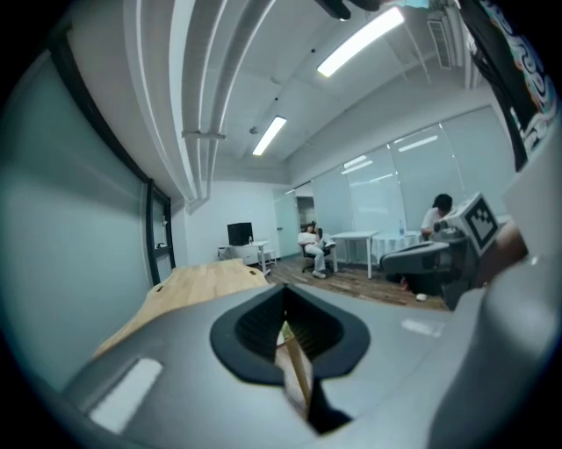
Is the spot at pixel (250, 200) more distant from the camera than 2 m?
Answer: yes
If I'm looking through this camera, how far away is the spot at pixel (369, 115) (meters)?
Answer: roughly 2.202 m
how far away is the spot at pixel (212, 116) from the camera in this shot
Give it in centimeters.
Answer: roughly 85.2 cm
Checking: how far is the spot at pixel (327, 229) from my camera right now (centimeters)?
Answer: roughly 356.3 cm
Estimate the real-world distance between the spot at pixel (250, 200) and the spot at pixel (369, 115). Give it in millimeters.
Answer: roughly 3842 mm
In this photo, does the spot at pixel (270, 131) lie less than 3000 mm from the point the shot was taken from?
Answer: yes
